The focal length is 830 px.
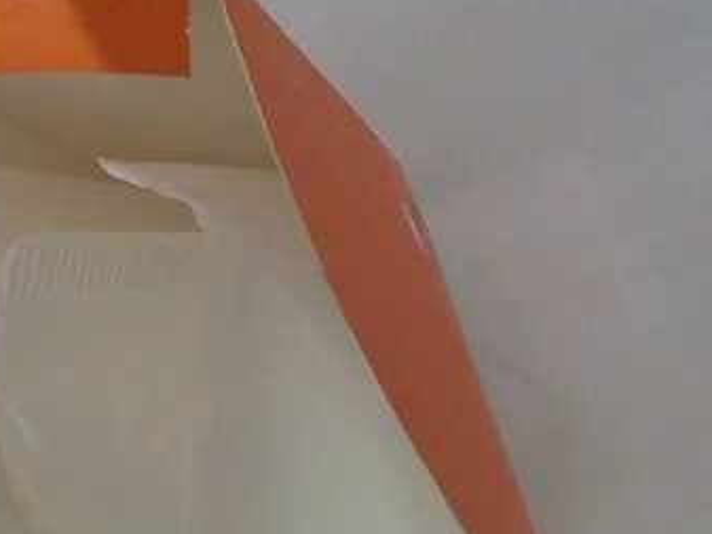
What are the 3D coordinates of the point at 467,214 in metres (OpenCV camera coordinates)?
(0.027, -0.012, 0.207)

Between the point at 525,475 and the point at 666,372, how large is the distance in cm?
4.2

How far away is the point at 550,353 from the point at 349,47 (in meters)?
0.091

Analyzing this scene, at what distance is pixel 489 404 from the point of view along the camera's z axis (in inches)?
7.87

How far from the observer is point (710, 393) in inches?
7.85

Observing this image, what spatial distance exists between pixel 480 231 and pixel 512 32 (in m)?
0.050

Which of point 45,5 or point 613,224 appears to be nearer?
point 45,5

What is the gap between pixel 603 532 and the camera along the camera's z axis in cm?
19.5

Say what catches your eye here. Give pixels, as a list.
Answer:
- filter box (364, 245)
- white paper filters (123, 414)

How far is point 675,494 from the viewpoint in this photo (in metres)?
0.196

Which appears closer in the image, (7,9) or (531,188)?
(7,9)

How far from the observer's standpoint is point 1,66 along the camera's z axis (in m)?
0.090

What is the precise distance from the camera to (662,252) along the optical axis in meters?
0.205

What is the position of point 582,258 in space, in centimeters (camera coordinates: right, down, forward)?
(5.4, -0.2, 20.5)

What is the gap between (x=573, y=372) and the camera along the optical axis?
0.201 metres

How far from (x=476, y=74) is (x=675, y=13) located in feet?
0.166

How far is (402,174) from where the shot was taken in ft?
0.686
